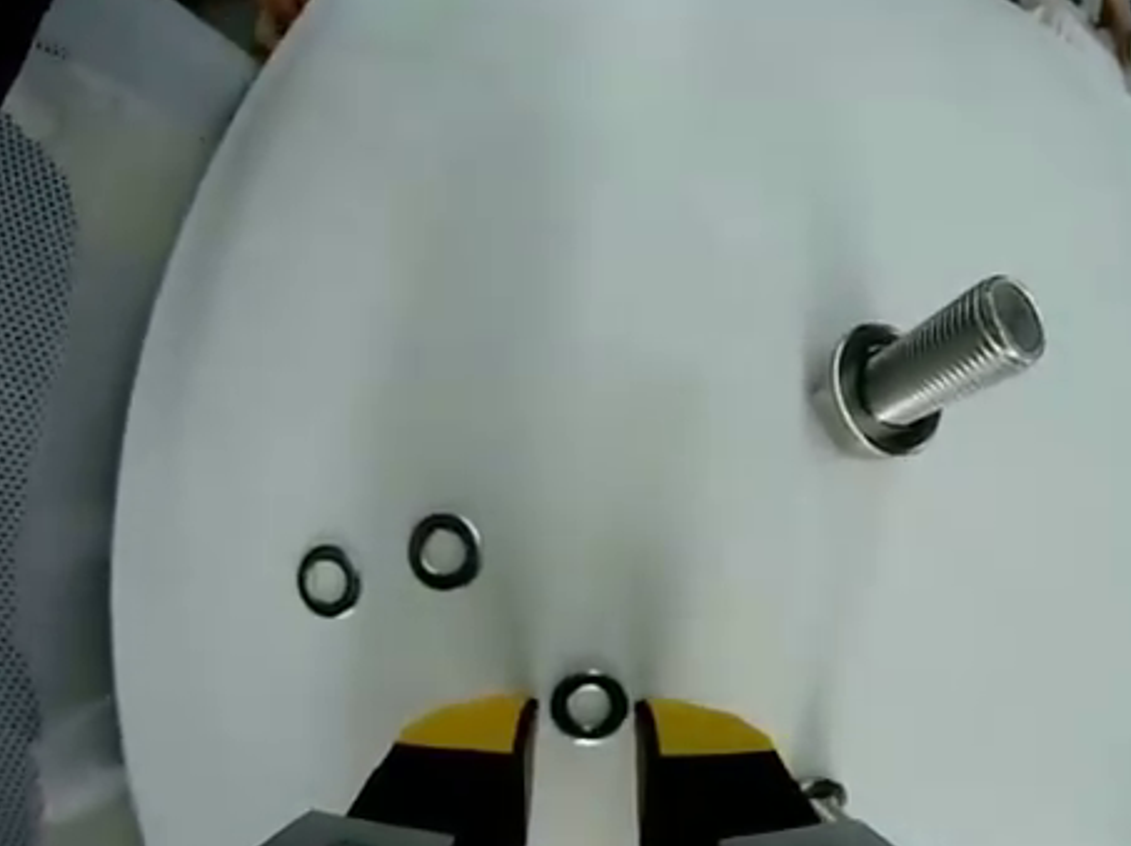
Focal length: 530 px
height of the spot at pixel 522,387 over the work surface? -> 0 millimetres
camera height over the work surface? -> 130 millimetres
